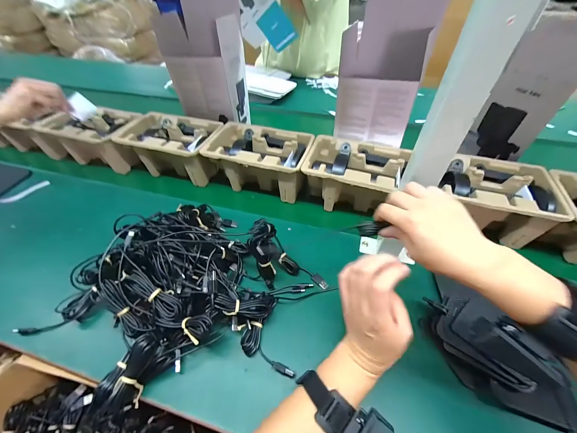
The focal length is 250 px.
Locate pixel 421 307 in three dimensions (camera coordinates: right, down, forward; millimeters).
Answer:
(210, 143, 389)

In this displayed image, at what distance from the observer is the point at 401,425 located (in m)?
0.353

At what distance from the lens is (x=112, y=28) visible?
2036mm

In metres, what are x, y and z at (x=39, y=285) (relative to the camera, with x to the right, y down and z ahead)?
(-0.534, 0.148, 0.528)

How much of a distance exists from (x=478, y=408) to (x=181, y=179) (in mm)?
721

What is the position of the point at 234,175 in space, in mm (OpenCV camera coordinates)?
(-125, -95, 568)

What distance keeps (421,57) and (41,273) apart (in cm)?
89.2

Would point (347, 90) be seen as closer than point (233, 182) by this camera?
Yes

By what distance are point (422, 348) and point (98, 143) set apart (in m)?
0.765

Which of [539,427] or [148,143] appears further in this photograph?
[148,143]

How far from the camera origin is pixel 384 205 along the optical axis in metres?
0.300

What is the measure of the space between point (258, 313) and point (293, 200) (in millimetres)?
280

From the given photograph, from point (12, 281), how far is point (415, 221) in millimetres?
753

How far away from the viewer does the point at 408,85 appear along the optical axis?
453 mm

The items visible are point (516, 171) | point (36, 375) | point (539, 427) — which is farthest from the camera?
point (516, 171)

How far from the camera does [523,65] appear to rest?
0.465 metres

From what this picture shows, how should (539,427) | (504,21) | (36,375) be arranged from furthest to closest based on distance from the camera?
(36,375), (539,427), (504,21)

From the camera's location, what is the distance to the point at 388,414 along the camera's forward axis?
36.1 centimetres

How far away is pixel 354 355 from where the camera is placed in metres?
0.283

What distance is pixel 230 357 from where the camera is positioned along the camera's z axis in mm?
369

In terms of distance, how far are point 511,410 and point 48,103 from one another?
3.006 ft

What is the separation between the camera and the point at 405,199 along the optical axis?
0.293 m

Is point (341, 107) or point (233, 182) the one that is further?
point (233, 182)
